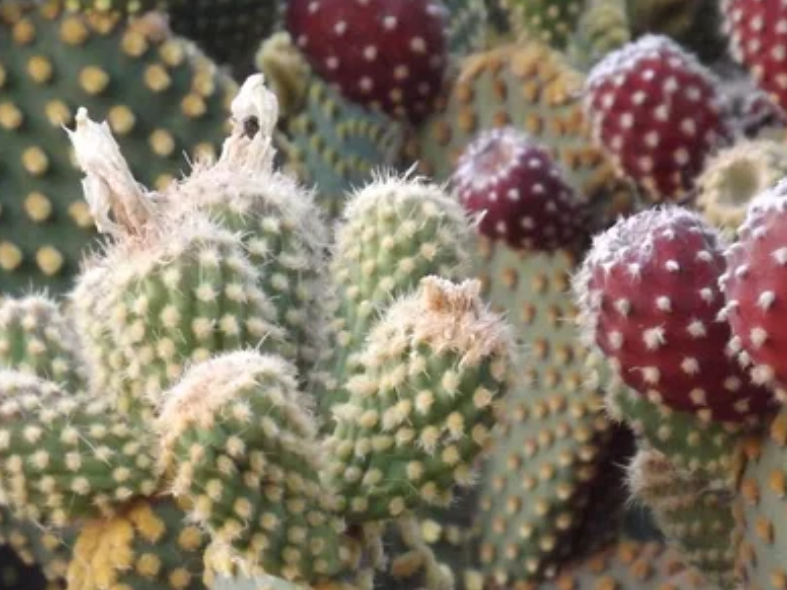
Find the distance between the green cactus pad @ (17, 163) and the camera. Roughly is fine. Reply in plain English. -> Approximately 493 millimetres.
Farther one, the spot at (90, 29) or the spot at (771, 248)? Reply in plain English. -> The more distant is the spot at (90, 29).
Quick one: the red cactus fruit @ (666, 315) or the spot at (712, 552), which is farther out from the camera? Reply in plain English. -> That's the spot at (712, 552).
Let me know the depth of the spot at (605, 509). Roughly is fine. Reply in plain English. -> Its depth is about 512 millimetres.
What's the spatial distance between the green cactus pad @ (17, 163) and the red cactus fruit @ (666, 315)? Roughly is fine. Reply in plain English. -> Somewhere around 157 millimetres.
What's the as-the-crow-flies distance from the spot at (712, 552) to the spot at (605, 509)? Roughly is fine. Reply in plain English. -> Looks like 62 millimetres.
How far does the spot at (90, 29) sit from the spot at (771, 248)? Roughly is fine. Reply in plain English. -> Close to 179 millimetres.
